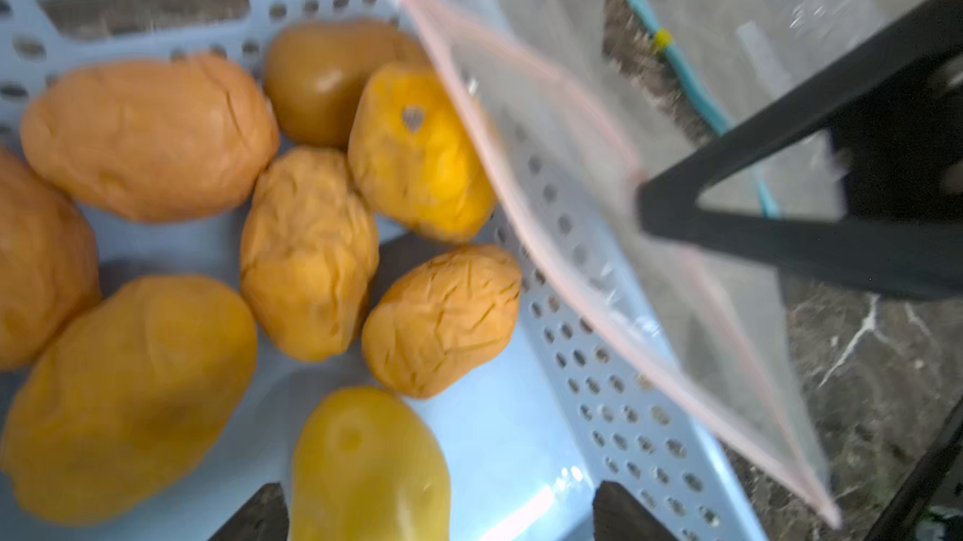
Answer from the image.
Is the basket @ <600, 394> sitting left or right of the fingertips? Reply in plain English. The answer is right.
How far do I need to slide sideways to line up with the potatoes @ <151, 137>? [cm] Reply in plain English. My estimate is 10.6 cm to the left.
5 cm forward along the gripper axis — would that still leave it short of the potatoes @ <151, 137>? Yes or no? yes
Find the distance between the basket @ <600, 394> and the camera. [cm] Reply in plain English. That's 18.1 cm.
